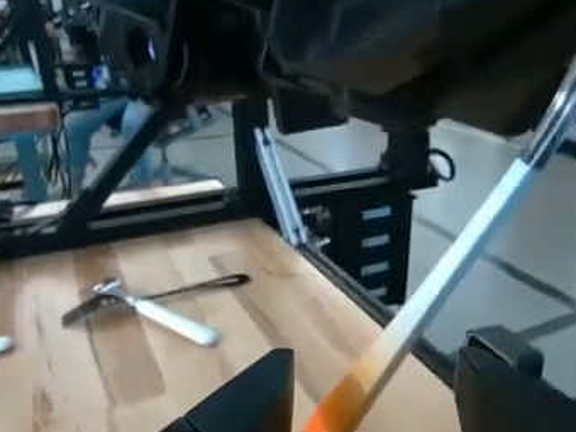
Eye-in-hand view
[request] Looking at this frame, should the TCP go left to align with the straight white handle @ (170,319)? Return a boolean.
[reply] True
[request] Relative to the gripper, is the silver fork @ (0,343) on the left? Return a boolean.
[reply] True
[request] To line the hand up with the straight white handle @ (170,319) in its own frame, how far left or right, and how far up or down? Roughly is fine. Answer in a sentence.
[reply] Aligning the claw with the straight white handle @ (170,319) in the tool frame takes 15 centimetres left and 14 centimetres down.
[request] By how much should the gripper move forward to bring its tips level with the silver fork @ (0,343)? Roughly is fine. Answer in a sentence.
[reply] To be level with the silver fork @ (0,343), the gripper must still advance 30 centimetres.
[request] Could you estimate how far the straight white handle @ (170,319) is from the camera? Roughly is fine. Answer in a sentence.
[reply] From where the picture was taken, the straight white handle @ (170,319) is about 47 centimetres away.
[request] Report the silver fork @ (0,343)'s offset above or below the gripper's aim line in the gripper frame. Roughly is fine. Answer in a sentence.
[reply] The TCP, moving up or down in the gripper's frame to center on the silver fork @ (0,343), needs to go 14 centimetres down.
